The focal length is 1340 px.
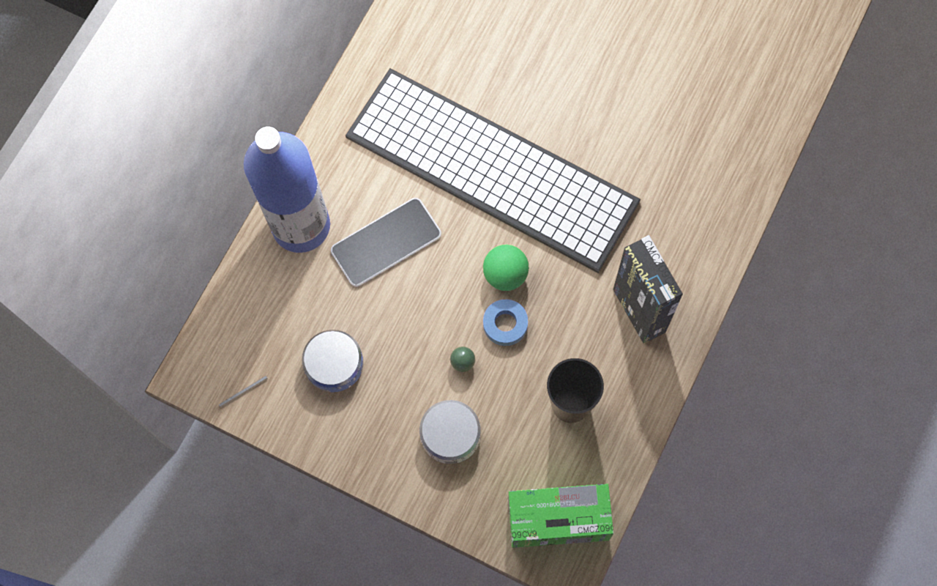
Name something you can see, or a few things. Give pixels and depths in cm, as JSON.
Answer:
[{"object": "keyboard", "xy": [493, 169], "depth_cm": 199.8}, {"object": "cup", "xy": [574, 389], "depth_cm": 190.7}]

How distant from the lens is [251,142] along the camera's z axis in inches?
87.55

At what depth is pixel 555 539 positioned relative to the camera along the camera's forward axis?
179.2cm

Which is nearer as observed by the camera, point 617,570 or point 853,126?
point 617,570

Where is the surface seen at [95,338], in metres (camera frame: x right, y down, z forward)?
(-0.549, 0.066, 1.980)

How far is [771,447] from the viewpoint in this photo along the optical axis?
2.565m

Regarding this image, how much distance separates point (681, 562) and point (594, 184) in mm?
864

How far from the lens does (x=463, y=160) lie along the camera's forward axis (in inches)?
78.87

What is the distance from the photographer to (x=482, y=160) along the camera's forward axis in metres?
2.006

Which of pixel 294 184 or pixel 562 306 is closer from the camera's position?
pixel 294 184

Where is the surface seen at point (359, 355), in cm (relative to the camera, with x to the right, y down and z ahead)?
(-15.4, 8.8, 189.6)

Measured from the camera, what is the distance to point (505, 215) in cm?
197.9

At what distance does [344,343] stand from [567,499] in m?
0.385

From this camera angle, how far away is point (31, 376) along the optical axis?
263.3 centimetres

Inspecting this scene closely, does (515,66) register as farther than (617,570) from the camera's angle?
No

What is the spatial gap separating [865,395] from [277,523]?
1.153 m

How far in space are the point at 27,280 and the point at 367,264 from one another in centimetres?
48.8

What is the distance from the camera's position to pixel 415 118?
202.6 centimetres
